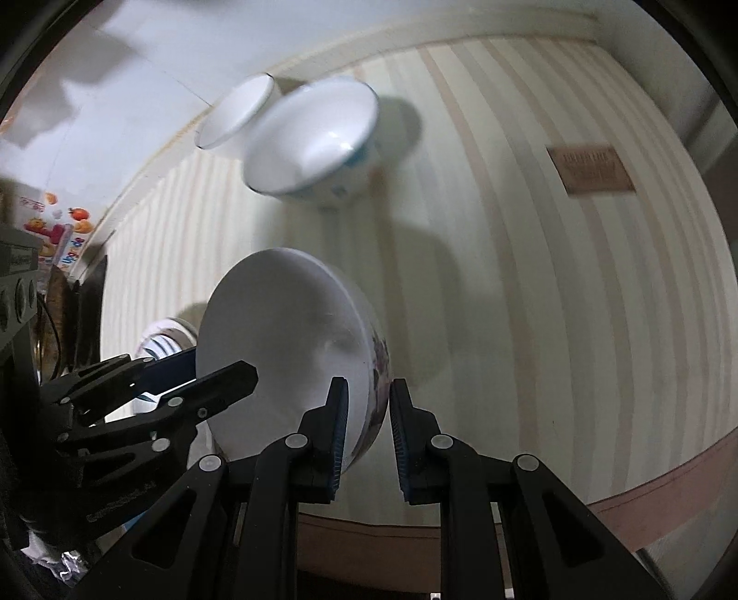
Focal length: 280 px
> I need the actual distance from the point at (332, 187) to the brown label at pixel (591, 169), not the on-screen one. (in metres) Number only.
0.206
> distance the point at (435, 525) and the point at (278, 325)
(in metres) Number only.
0.181
> What's the distance from my viewpoint to the point at (435, 525) in metres? Number only.
0.164
> Please estimate how far the point at (381, 521) lies from the point at (263, 289). (in metres) Number only.
0.189
